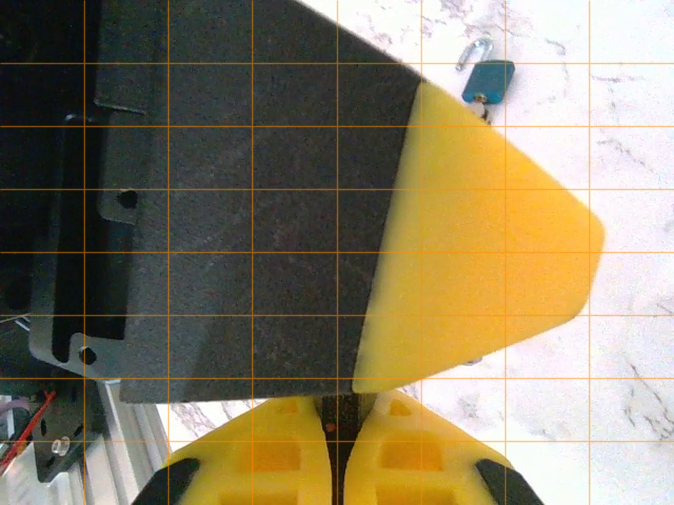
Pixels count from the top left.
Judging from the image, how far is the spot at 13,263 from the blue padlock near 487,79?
258 mm
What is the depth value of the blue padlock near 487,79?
250 mm
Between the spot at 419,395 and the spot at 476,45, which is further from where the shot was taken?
The spot at 476,45
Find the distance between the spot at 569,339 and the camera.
185 mm
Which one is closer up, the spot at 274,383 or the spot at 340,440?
The spot at 274,383
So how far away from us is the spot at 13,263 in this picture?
63 mm
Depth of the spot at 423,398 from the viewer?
208 mm
